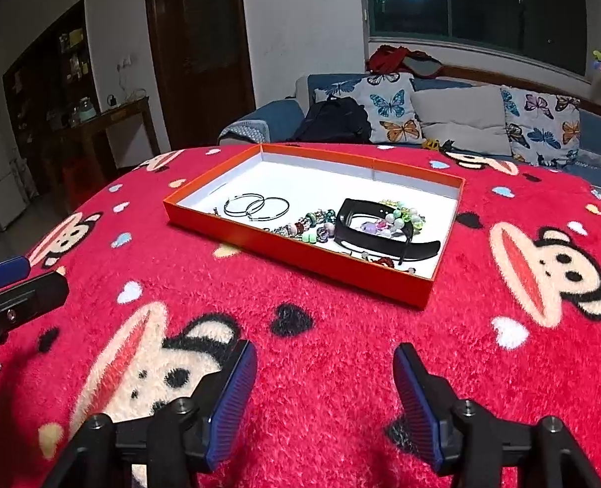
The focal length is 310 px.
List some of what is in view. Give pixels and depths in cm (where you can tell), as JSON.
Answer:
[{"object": "beaded bracelet", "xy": [309, 226]}, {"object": "red blanket", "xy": [496, 335], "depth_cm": 18.0}, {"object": "orange tray", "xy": [302, 257], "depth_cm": 25.1}, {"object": "black band", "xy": [386, 241]}]

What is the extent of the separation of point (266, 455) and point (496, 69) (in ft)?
9.03

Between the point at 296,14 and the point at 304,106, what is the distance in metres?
0.69

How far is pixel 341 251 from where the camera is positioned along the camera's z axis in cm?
27.4

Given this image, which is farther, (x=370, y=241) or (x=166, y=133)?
(x=166, y=133)

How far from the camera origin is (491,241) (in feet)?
0.88

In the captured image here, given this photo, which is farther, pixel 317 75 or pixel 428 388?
pixel 317 75

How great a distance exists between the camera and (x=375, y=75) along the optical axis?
162.3 centimetres

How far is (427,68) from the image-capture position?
5.278 feet

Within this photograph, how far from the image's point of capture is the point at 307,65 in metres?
1.84

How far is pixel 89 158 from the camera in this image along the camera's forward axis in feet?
5.79

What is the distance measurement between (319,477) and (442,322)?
0.453 feet

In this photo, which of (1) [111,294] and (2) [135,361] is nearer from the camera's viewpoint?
(2) [135,361]

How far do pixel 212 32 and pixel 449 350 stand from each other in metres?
2.67

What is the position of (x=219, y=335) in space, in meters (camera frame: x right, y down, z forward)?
(-0.059, 0.065, 0.209)

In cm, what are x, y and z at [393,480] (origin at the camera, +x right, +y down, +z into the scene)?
(4.5, 11.9, 11.5)

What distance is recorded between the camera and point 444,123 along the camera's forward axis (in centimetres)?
153.0

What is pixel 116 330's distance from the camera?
0.22 metres
